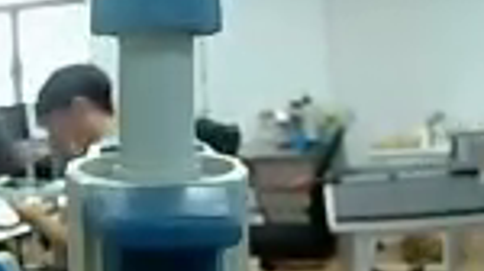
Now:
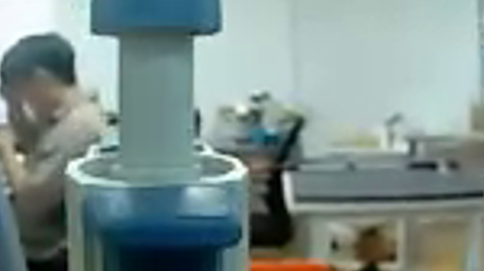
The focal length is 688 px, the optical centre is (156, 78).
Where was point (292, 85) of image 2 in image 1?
[330, 87]
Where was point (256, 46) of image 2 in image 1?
[292, 49]
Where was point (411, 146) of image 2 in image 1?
[452, 145]
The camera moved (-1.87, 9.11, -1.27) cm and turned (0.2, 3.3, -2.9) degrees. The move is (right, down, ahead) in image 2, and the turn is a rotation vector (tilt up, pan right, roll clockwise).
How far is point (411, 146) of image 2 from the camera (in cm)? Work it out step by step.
In image 1: (452, 145)
Lens distortion: too large to triangulate
Depth by eye ≈ 384.6 cm
